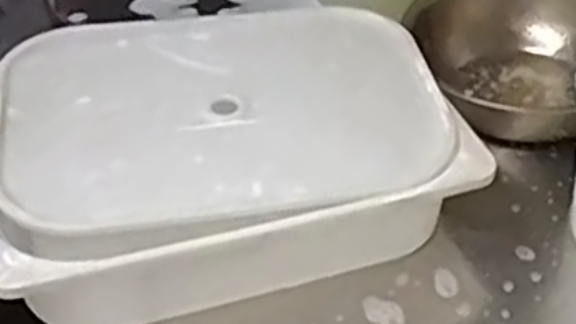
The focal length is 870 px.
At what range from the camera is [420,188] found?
2.308ft

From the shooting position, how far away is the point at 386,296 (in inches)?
29.63

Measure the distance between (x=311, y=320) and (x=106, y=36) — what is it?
0.343 meters

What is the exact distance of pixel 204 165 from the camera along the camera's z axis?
76.4 cm

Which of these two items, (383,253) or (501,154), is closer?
(383,253)

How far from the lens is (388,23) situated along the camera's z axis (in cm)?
85.7

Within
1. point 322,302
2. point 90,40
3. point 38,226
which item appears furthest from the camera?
point 90,40

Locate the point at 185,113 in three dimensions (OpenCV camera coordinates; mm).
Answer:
(-90, -43, 787)

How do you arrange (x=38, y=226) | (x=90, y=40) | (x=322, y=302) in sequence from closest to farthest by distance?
(x=38, y=226), (x=322, y=302), (x=90, y=40)

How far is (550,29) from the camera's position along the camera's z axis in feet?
3.229

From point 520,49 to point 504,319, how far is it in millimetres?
382

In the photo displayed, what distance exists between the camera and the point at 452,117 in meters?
0.772

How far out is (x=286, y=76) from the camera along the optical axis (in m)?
0.813

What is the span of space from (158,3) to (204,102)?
394 mm

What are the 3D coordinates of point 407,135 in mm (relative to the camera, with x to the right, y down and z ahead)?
(107, -24, 766)

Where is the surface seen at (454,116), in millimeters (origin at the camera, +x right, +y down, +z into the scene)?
(150, -41, 773)

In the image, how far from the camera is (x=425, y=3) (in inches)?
38.43

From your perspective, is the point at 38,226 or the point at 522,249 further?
the point at 522,249

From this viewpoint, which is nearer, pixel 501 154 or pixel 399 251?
pixel 399 251

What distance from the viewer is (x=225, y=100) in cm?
80.2

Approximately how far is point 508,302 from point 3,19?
68.5 cm

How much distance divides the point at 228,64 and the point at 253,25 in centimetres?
5.9

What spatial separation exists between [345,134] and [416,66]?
0.099 meters
